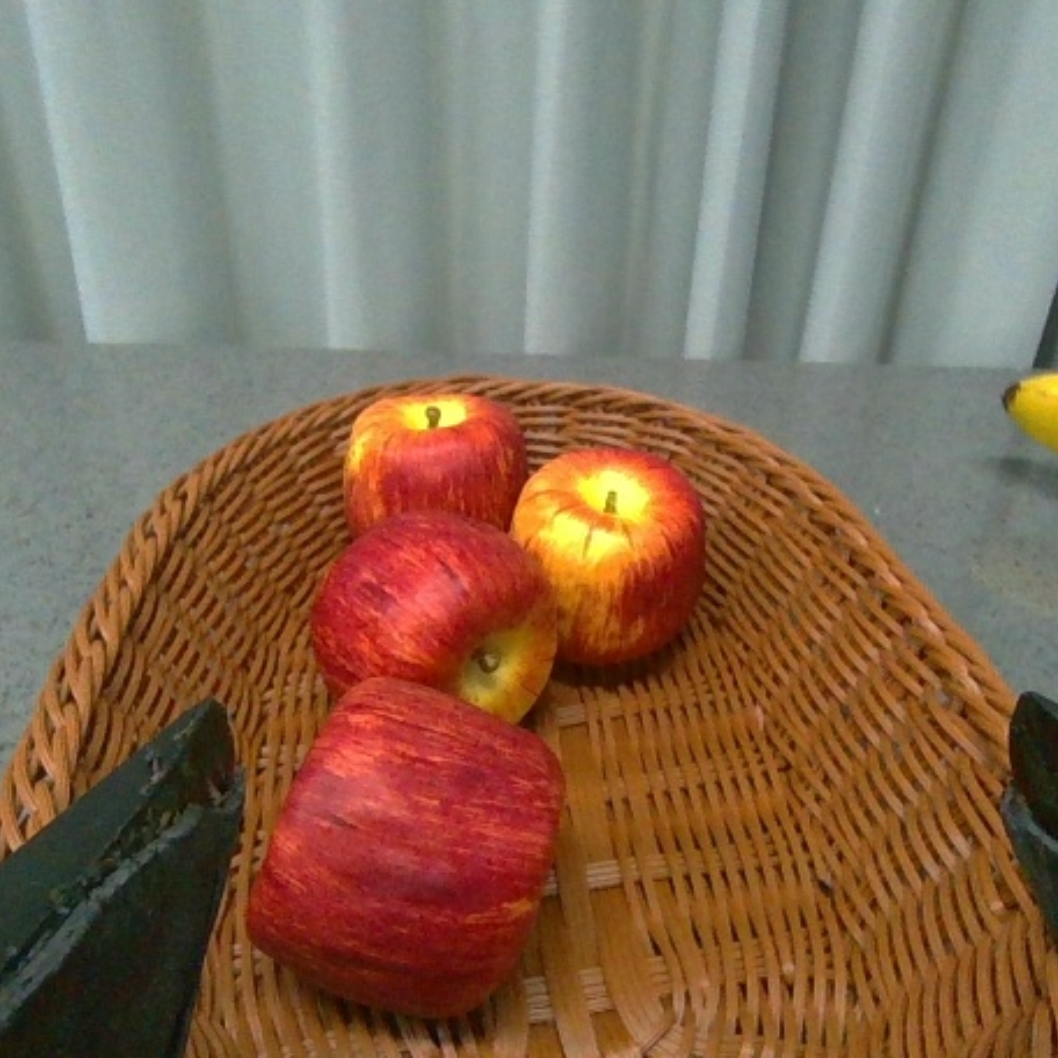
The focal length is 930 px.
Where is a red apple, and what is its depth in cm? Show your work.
Location: (611, 523)
Edge pixels: (581, 450), (656, 650)
Span in the image = √((656 - 581)² + (650 - 450)²) = 214 px
True span ≈ 7.2 cm
Depth = focal length × true span / span in the image = 930 × 7.2 / 214 = 31.3 cm
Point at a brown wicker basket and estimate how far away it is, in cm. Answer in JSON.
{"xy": [787, 878], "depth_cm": 25.0}
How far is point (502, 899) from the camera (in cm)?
18.8
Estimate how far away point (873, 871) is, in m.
0.24
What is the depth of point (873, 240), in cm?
59.1
